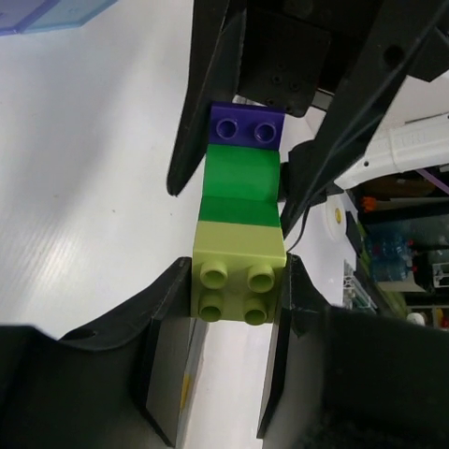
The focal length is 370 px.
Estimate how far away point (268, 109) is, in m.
0.157
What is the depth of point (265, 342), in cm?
57.5
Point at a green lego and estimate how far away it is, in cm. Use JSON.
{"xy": [239, 259], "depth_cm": 12.4}
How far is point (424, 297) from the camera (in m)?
4.538
